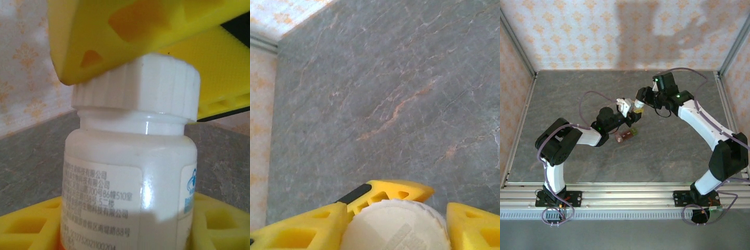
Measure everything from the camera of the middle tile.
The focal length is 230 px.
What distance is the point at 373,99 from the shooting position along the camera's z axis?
411 millimetres

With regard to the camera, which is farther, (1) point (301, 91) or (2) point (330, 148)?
(1) point (301, 91)

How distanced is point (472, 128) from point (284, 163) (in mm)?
488

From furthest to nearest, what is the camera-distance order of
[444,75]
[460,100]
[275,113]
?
[275,113]
[444,75]
[460,100]

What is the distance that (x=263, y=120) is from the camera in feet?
2.392

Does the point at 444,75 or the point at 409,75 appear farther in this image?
the point at 409,75

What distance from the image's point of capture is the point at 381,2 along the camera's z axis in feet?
1.400

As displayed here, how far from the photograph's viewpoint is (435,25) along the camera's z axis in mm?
339

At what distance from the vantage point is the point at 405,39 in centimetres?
37.7

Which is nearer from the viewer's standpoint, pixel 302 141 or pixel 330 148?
pixel 330 148

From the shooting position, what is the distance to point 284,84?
66.0cm

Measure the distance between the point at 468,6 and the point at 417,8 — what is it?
9.1 cm

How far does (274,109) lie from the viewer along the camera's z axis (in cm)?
68.4

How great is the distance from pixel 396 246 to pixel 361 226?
14 millimetres

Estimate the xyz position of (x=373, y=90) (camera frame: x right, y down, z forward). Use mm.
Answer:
(-1, -61, 414)

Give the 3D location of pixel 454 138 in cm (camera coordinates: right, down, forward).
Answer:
(10.5, 1.7, 29.8)

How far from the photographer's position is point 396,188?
0.139m

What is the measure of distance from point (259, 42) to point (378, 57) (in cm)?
47.2

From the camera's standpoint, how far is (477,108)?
0.281 metres

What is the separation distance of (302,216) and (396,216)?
0.032 meters

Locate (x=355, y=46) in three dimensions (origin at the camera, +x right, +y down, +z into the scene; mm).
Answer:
(-38, -156, 465)

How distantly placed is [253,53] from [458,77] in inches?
25.73

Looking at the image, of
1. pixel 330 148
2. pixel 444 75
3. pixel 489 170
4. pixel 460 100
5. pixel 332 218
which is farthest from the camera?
pixel 330 148
